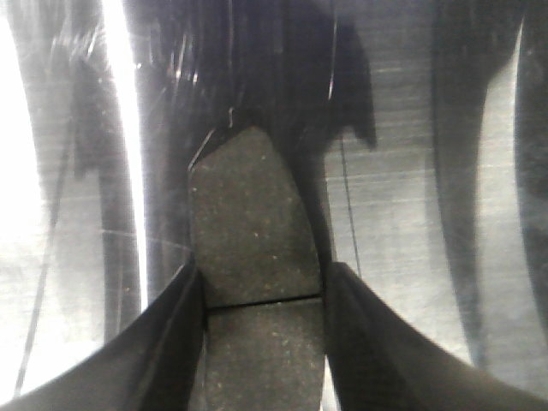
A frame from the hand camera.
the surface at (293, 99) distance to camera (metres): 0.130
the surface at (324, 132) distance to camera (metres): 0.132
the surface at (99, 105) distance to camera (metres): 0.128
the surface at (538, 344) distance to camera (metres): 0.142
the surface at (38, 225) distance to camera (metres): 0.129
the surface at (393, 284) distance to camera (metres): 0.139
